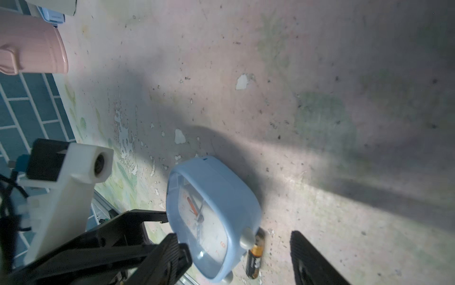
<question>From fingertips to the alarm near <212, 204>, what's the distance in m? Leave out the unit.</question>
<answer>0.027</answer>
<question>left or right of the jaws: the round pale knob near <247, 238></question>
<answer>right</answer>
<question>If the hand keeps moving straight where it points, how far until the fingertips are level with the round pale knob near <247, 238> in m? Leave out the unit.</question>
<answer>0.015</answer>
